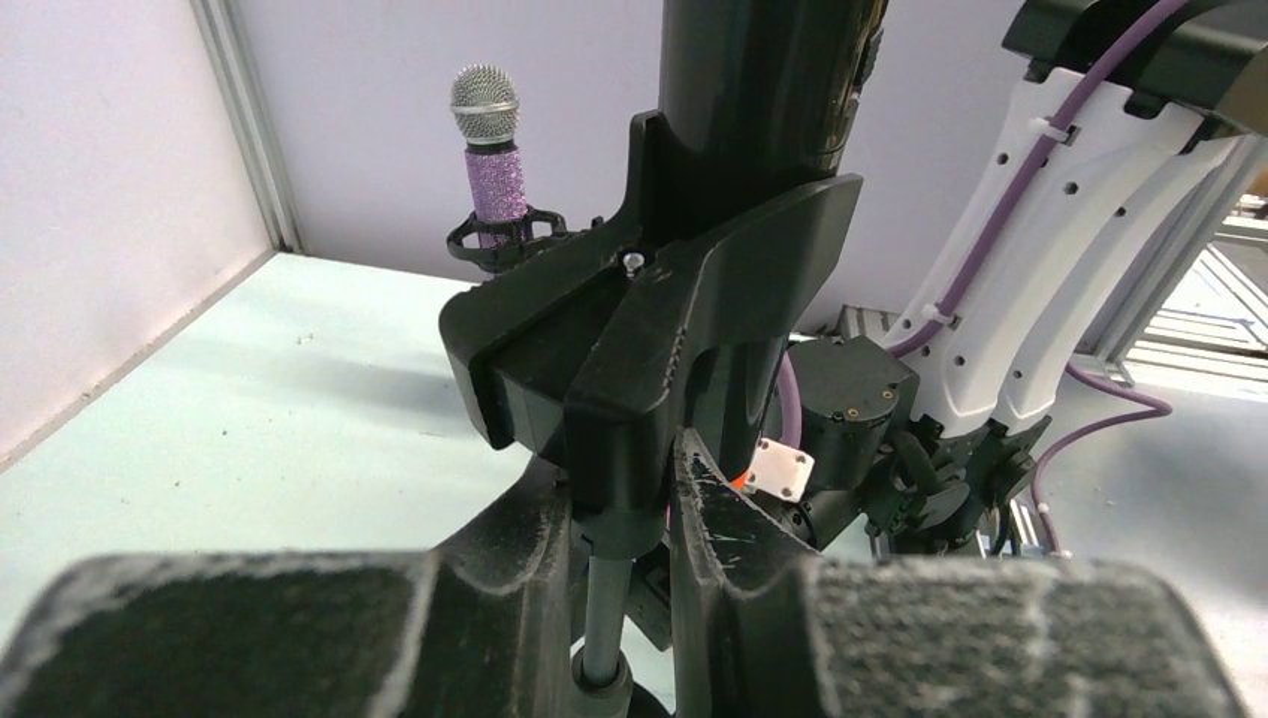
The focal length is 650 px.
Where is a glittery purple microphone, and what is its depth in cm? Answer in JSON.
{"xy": [486, 103], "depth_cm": 45.8}
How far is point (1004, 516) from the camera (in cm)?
50.3
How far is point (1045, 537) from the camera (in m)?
0.527
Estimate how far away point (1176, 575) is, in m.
0.514
